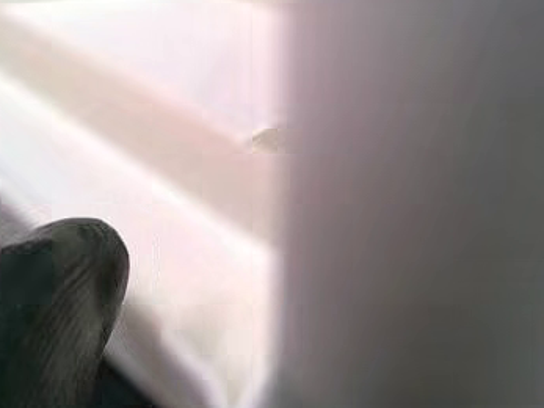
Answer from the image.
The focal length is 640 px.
Estimate depth: the surface at 460,44. (in m) Round it. -> Roughly 0.06 m from the viewpoint.
how far away is the surface at 336,69 from the camera in this shot
(in m) Round it. -> The depth is 0.07 m.
What distance is the surface at 482,19 from the camera at? (in m) Round it. -> Somewhere near 0.06 m.
